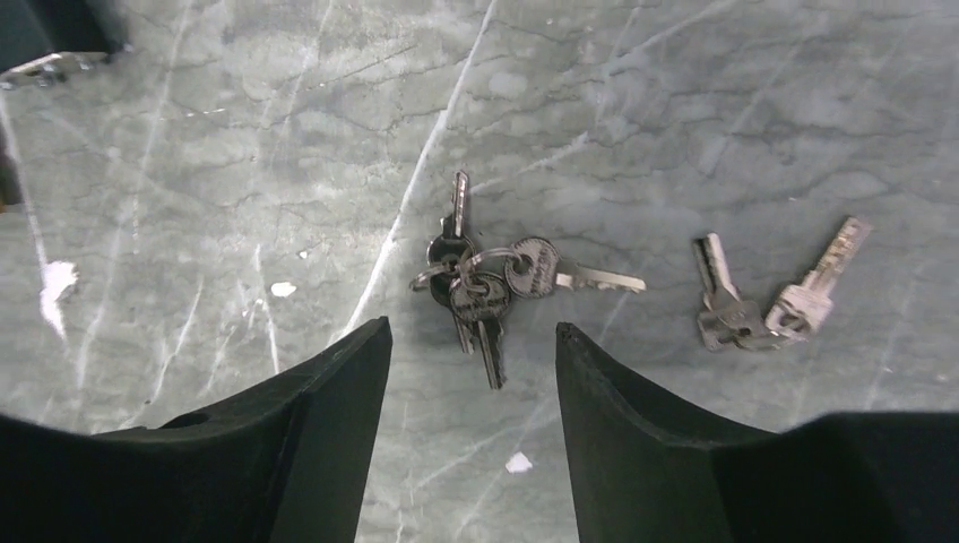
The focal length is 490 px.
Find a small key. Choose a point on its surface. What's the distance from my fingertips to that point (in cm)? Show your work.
Where the fingertips would meet: at (469, 331), depth: about 14.9 cm
Small key: at (804, 304), depth: about 15.2 cm
Forward = object depth - fingertip depth = 15.2 - 14.9 = 0.3 cm
Right of the fingertips: about 10.4 cm
Down from the fingertips: about -0.8 cm
Distance = sqrt(forward^2 + right^2 + down^2) = sqrt(0.3^2 + 10.4^2 + (-0.8)^2) = 10.4 cm
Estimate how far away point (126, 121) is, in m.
0.148
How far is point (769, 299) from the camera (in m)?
0.155
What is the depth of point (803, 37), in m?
0.127
